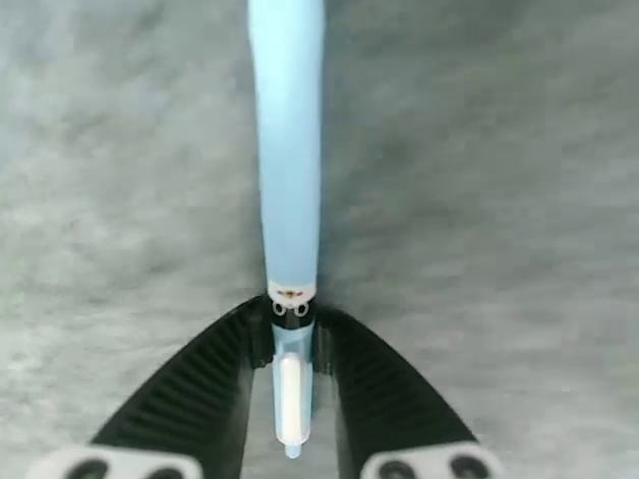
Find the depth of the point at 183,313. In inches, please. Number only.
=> 5.0
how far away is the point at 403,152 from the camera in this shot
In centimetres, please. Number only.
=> 9.2
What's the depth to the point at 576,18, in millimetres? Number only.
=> 74
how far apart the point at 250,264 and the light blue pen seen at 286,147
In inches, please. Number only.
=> 1.5
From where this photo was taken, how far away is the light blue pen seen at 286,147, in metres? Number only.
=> 0.085
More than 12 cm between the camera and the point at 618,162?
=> No
